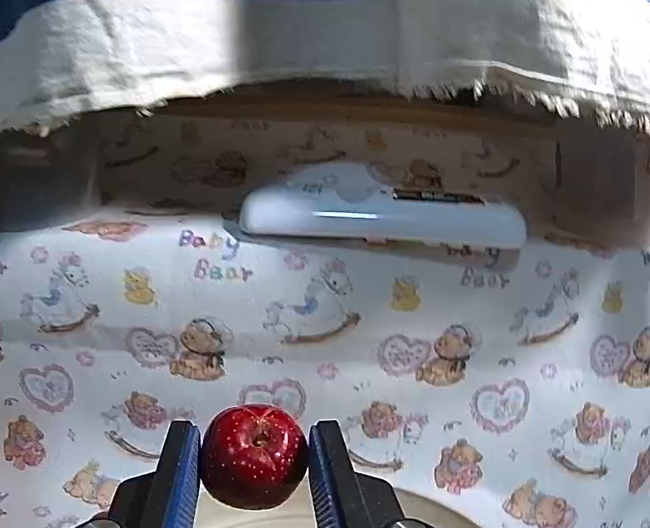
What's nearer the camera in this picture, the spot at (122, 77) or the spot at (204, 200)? spot at (122, 77)
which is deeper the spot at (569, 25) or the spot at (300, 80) spot at (300, 80)
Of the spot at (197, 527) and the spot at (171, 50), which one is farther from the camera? spot at (197, 527)
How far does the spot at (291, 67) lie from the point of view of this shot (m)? 0.262
